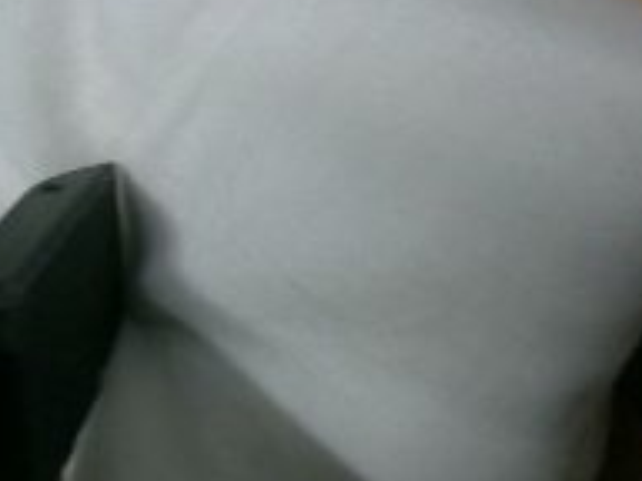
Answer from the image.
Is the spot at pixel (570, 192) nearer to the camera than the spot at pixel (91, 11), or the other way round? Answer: Going with the spot at pixel (570, 192).
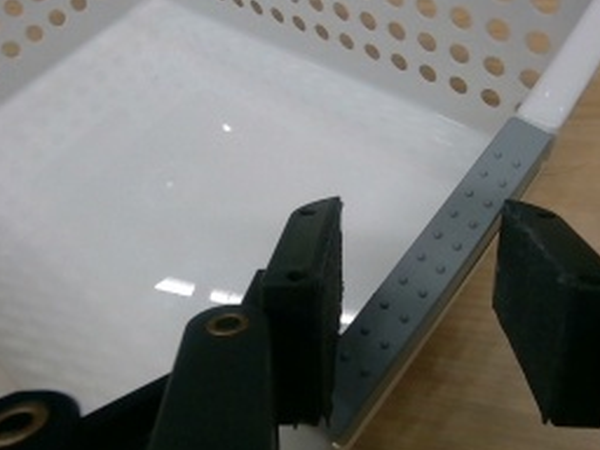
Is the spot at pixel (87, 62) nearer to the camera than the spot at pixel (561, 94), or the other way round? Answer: Going with the spot at pixel (561, 94).
